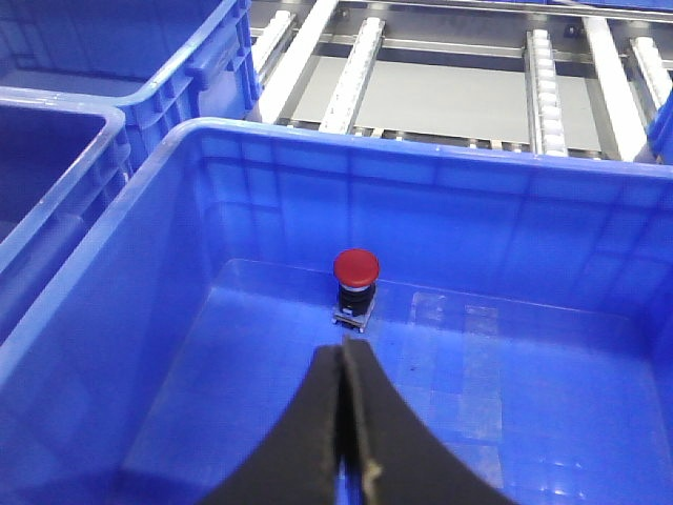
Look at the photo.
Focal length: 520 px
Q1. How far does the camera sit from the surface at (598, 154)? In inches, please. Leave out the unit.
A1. 28.3

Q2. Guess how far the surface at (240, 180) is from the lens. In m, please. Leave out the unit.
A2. 0.457

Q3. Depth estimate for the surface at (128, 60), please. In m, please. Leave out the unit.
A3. 0.779

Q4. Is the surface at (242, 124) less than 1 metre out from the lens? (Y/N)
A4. Y

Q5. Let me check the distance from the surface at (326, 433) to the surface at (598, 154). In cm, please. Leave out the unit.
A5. 75.4

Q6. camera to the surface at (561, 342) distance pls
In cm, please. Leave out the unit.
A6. 45.9

